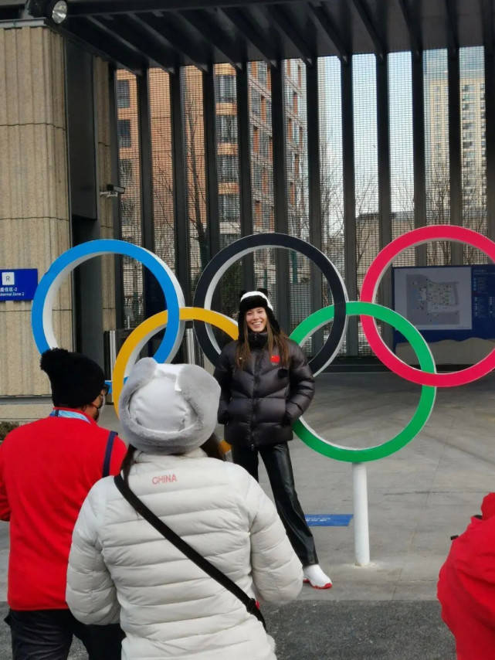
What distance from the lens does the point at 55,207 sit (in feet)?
47.2

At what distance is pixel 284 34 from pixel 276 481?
14443mm

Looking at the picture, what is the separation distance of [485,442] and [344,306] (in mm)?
5489

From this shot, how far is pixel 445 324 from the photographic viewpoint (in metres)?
20.5

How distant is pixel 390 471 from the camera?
10188 millimetres

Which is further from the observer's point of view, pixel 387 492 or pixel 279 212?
pixel 279 212

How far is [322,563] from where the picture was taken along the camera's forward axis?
22.9 ft

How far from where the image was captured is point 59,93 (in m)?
14.8

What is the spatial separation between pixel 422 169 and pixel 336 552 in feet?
52.2

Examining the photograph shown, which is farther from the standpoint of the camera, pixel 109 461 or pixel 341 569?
pixel 341 569

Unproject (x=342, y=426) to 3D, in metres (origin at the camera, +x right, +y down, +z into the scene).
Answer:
(1.29, 1.31, 13.35)

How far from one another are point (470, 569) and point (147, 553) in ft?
3.30

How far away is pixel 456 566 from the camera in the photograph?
2.09 m

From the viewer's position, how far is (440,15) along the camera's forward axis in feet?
60.0

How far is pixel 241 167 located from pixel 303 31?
3.94m

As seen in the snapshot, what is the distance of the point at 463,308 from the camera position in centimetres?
2038

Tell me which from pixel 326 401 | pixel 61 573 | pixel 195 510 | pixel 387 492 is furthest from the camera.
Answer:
pixel 326 401

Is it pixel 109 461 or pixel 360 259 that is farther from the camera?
pixel 360 259

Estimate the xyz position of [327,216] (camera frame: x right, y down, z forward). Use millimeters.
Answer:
(1811, -2569, 22219)

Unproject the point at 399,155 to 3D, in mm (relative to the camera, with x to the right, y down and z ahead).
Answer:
(3405, -3897, 22047)

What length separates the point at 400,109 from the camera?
22.0m

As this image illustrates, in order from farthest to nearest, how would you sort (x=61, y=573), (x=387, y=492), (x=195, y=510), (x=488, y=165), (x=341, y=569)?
1. (x=488, y=165)
2. (x=387, y=492)
3. (x=341, y=569)
4. (x=61, y=573)
5. (x=195, y=510)

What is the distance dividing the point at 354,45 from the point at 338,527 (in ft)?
49.3
